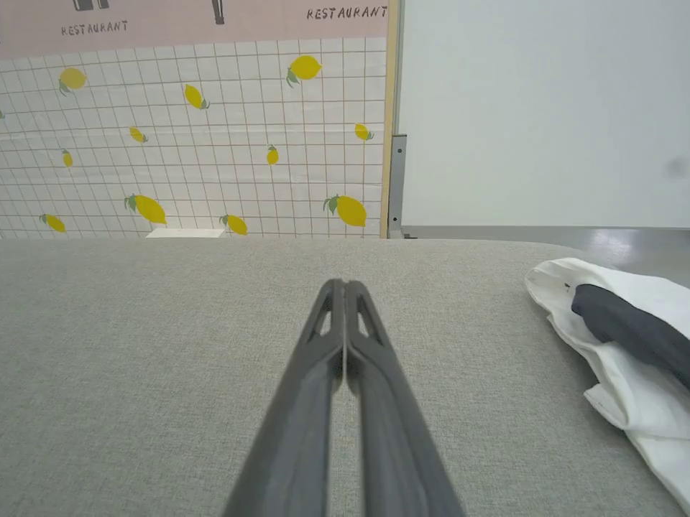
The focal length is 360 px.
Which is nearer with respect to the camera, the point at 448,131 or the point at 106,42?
the point at 106,42

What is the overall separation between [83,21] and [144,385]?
0.957m

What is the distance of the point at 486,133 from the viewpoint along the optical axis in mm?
1025

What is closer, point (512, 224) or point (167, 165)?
point (167, 165)

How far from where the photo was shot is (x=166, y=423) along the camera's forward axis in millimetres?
237

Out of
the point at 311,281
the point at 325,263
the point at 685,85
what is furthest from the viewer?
the point at 685,85

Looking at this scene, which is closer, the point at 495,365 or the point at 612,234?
the point at 495,365

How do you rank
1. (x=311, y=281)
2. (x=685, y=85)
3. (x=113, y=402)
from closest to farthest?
(x=113, y=402), (x=311, y=281), (x=685, y=85)

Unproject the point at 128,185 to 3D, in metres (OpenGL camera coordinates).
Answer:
(-0.628, 0.211, -0.995)

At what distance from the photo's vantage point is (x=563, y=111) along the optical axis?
98.6cm

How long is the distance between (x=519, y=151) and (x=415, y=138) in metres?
0.304

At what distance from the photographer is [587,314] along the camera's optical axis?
0.909 ft

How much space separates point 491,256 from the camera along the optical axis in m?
0.449

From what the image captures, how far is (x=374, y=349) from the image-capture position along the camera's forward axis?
3.28 inches

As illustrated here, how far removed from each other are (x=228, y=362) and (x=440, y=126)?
94.6cm

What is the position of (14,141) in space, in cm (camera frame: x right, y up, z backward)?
(-94.6, 33.7, -94.2)

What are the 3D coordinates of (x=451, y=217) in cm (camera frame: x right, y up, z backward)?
(34.4, 13.3, -115.8)

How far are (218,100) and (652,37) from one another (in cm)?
111.3

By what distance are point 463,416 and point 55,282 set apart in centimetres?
44.5

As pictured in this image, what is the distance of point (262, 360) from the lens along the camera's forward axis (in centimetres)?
28.3

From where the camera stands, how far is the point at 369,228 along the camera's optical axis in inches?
40.01

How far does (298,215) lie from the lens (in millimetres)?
1009

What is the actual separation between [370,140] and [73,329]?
2.473 ft
